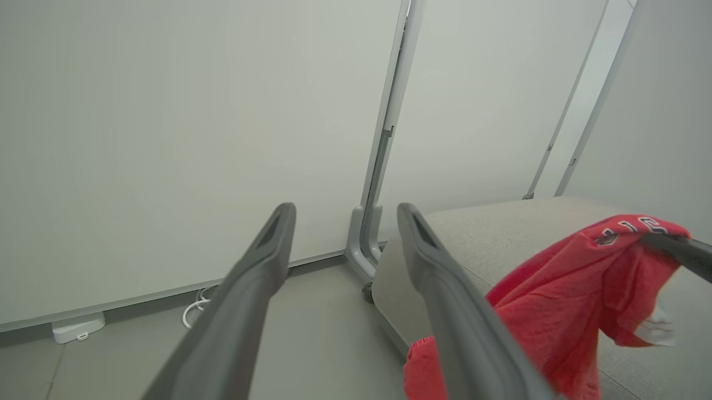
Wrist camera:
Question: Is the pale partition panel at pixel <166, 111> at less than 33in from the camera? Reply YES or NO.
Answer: YES

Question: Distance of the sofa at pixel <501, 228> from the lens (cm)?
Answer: 57.8cm

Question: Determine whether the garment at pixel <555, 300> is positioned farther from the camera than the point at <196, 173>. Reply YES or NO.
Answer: NO

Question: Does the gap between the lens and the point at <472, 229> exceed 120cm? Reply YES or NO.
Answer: NO

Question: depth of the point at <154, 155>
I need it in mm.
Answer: 512mm

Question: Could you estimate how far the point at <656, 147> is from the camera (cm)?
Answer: 98.7cm

